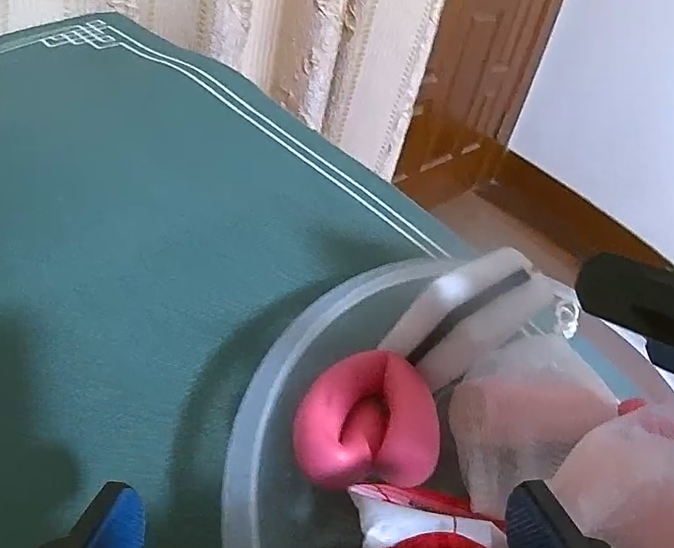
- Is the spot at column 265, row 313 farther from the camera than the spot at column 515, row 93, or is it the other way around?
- The spot at column 515, row 93
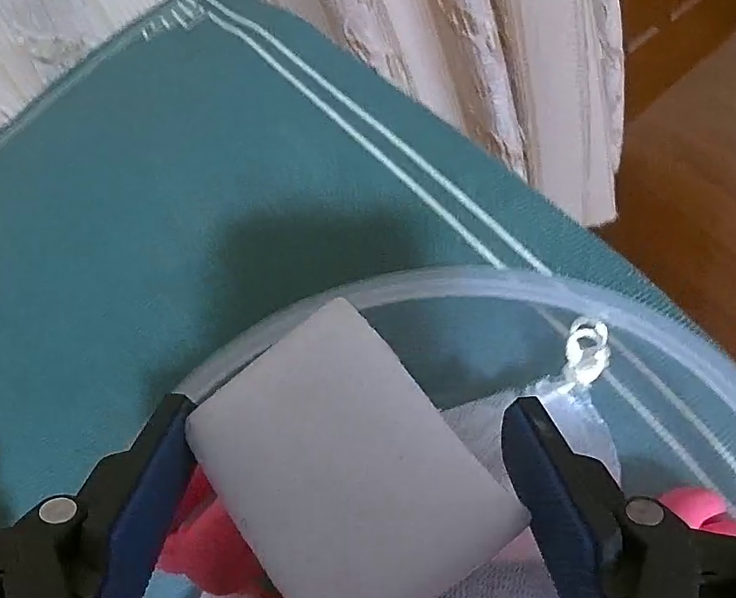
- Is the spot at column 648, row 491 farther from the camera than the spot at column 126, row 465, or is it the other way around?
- The spot at column 648, row 491
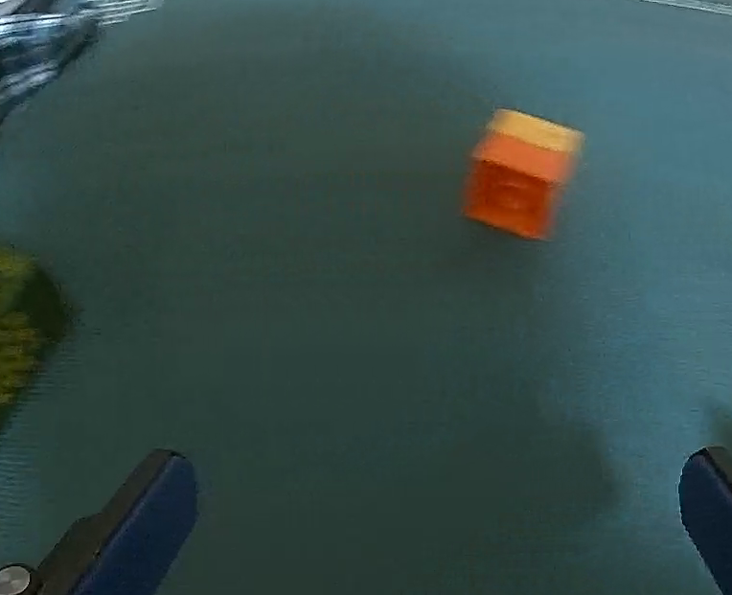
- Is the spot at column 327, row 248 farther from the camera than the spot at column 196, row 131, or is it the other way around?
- The spot at column 196, row 131
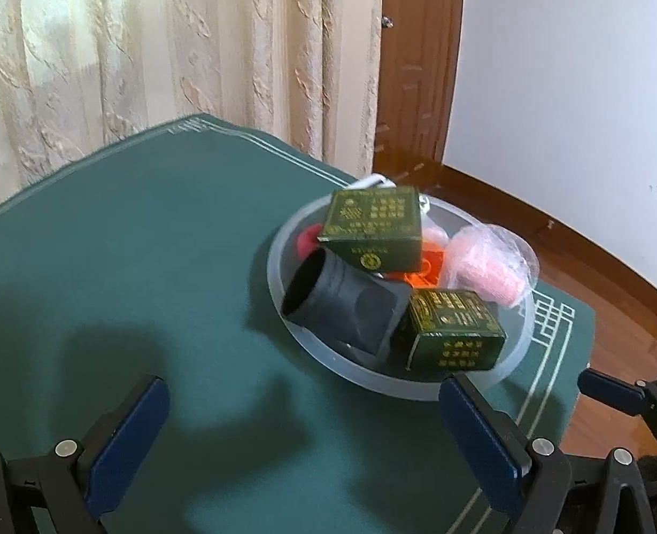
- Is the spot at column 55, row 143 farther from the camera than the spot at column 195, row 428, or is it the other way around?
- The spot at column 55, row 143
